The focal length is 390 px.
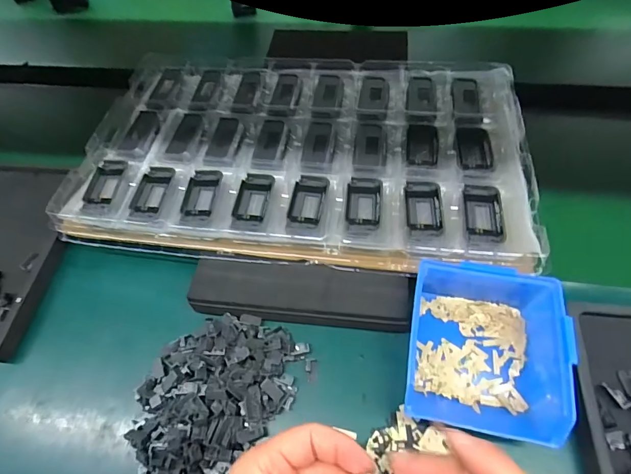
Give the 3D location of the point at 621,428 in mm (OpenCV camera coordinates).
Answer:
(254, 159, 327)

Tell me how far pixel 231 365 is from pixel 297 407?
74mm

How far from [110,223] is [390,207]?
29.8cm

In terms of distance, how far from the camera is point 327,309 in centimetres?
40.1

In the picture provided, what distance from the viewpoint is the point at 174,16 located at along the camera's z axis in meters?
0.862

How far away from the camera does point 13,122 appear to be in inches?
36.54

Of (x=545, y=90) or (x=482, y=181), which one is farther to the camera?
(x=545, y=90)

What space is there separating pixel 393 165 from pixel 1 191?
502 mm

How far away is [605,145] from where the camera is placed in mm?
737

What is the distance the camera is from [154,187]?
1.477 feet

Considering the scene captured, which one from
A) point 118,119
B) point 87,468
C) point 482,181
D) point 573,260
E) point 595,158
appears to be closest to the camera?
point 87,468

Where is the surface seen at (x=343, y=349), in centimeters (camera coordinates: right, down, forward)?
(2.8, 11.2, 39.4)

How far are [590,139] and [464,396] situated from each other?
651 millimetres

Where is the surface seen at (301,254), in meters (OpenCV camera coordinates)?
(-0.014, 0.018, 0.397)

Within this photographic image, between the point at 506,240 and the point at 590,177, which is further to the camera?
the point at 590,177

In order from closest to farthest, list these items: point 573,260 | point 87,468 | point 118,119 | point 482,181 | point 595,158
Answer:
1. point 87,468
2. point 482,181
3. point 118,119
4. point 573,260
5. point 595,158

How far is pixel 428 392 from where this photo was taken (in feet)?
1.183

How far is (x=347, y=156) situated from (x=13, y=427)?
43.0cm

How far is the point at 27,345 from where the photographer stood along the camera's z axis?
414 mm

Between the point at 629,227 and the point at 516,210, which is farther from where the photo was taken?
the point at 629,227

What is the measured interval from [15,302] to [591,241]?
743 mm

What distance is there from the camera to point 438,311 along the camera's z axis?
0.398 metres

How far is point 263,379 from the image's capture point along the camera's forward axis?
36.3 centimetres
